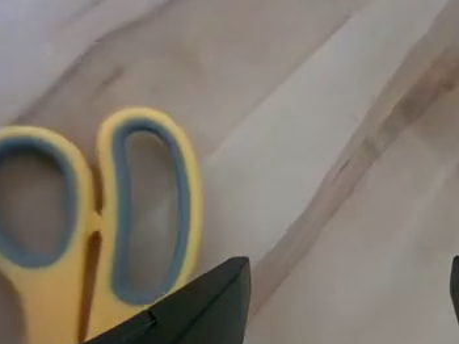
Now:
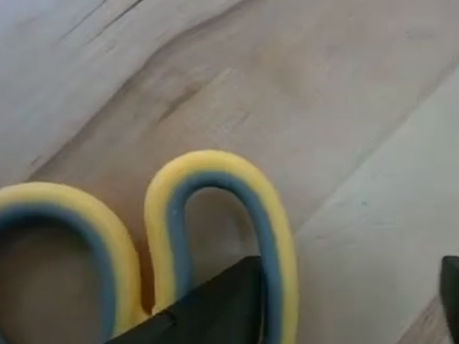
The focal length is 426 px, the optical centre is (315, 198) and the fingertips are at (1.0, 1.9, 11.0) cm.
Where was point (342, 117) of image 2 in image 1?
[229, 89]
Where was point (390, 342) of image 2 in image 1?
[277, 236]
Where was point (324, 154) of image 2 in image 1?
[218, 112]
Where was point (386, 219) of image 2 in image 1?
[265, 156]
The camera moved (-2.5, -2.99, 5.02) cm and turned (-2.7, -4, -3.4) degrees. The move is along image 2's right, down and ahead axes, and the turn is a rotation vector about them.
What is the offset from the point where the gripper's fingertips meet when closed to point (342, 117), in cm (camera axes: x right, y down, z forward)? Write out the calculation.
In image 1: (229, 89)
Lens distortion: small
With the camera's turn undone = (229, 89) rotated by (2.7, 4, 3.4) degrees = (266, 65)
Parallax in x = 266 − 342 = -76 px
Pixels from centre = 266 − 315 = -49 px
Depth = (focal length × move right − pixels from centre × move ahead) ÷ parallax = (426 × (-2.5) − (-49) × 5.02) ÷ (-76) = (-1065 − (-245.98)) ÷ (-76) = -819.02 ÷ (-76) = 10.8 cm
Right of the camera = (x − centre x) × depth ÷ focal length = (342 − 315) × 10.8 ÷ 426 = 0.7 cm
Down from the camera = (y − centre y) × depth ÷ focal length = (117 − 198) × 10.8 ÷ 426 = -2.1 cm
Offset = (right, down, depth) − fingertips = (0.7, -2.1, 10.8) − (1.0, 1.9, 11.0) = (-0.3, -4.0, -0.2) cm
Would closing now pinch that exact spot? no
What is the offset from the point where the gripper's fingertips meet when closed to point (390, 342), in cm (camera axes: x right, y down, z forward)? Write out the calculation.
In image 1: (277, 236)
Lens distortion: small
With the camera's turn undone = (277, 236) rotated by (2.7, 4, 3.4) degrees = (305, 214)
Parallax in y = 214 − 342 = -128 px
Pixels from centre = 214 − 198 = 16 px
Depth = (focal length × move down − pixels from centre × move ahead) ÷ parallax = (426 × (-2.99) − 16 × 5.02) ÷ (-128) = (-1273.74 − 80.32) ÷ (-128) = -1354.06 ÷ (-128) = 10.6 cm
Right of the camera = (x − centre x) × depth ÷ focal length = (390 − 315) × 10.6 ÷ 426 = 1.9 cm
Down from the camera = (y − centre y) × depth ÷ focal length = (342 − 198) × 10.6 ÷ 426 = 3.6 cm
Offset = (right, down, depth) − fingertips = (1.9, 3.6, 10.6) − (1.0, 1.9, 11.0) = (0.9, 1.7, -0.4) cm
Would closing now pinch that exact spot? maybe
